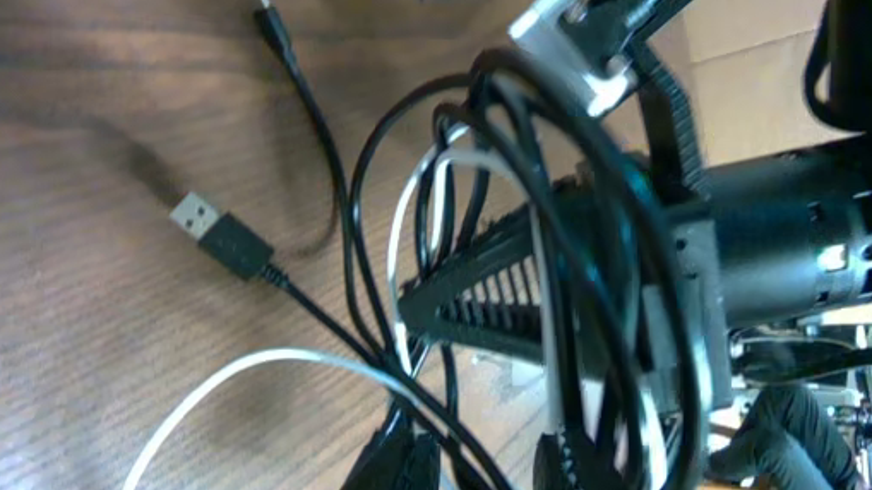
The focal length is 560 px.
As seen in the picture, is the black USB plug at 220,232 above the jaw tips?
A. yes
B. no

A. yes

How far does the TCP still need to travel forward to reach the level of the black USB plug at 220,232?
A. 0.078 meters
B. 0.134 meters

B. 0.134 meters

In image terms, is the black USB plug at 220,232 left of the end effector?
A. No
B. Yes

B. Yes

